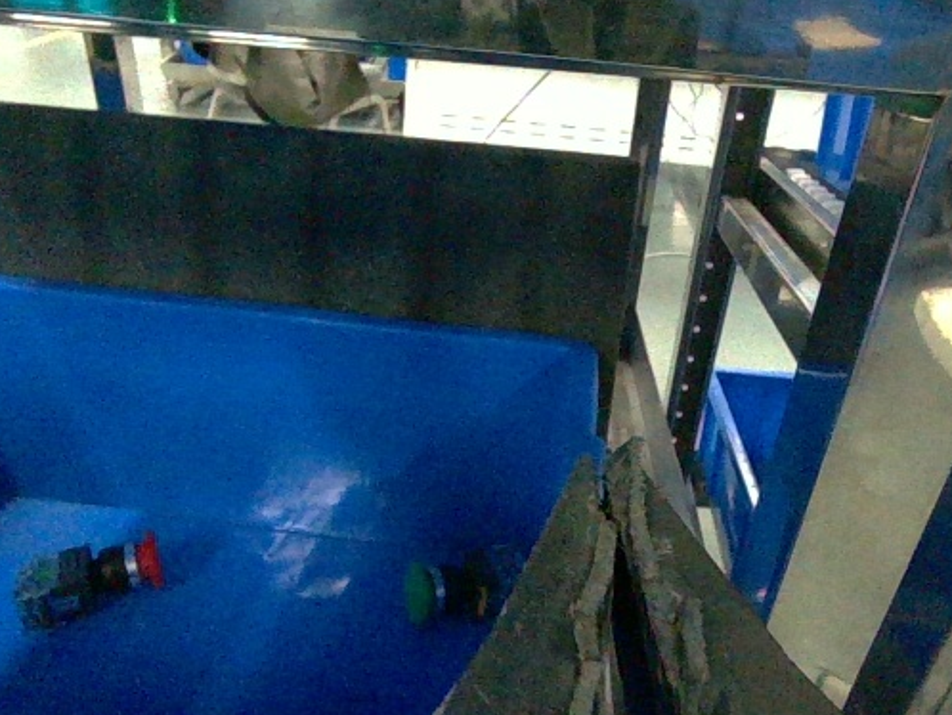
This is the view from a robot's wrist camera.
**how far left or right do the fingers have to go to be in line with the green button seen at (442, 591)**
left by 7.0 centimetres

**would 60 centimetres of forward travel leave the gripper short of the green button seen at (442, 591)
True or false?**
false

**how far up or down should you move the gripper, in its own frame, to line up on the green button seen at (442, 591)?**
down by 31.4 centimetres

